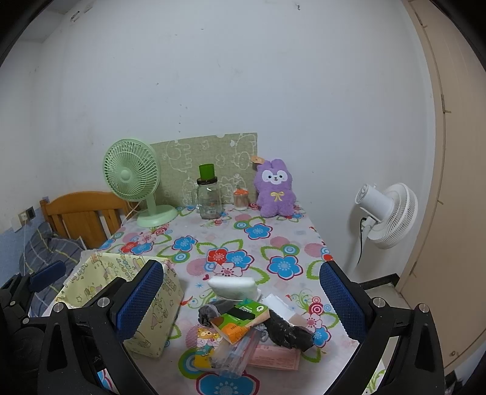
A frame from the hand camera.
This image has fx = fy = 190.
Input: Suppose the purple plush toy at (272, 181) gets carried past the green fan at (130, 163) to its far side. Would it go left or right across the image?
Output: Left
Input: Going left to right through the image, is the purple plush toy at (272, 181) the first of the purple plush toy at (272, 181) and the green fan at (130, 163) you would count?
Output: No
